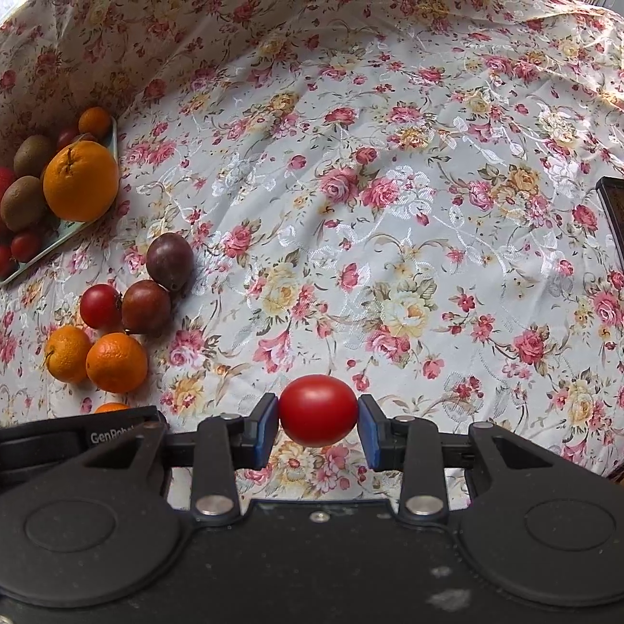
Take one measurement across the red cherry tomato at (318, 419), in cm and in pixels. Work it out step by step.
True span ≈ 2.6 cm
Opposite edges: (315, 374), (321, 447)
Apparent span = √((321 − 315)² + (447 − 374)²) = 73 px
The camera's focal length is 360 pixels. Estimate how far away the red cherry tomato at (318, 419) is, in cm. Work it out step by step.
Depth = focal length × true span / apparent span = 360 × 2.6 / 73 = 12.8 cm
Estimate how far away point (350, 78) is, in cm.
27.5
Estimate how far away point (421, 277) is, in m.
0.220
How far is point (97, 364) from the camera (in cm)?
19.0
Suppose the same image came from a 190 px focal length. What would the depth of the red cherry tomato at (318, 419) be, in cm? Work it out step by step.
Depth = focal length × true span / apparent span = 190 × 2.6 / 73 = 6.8 cm
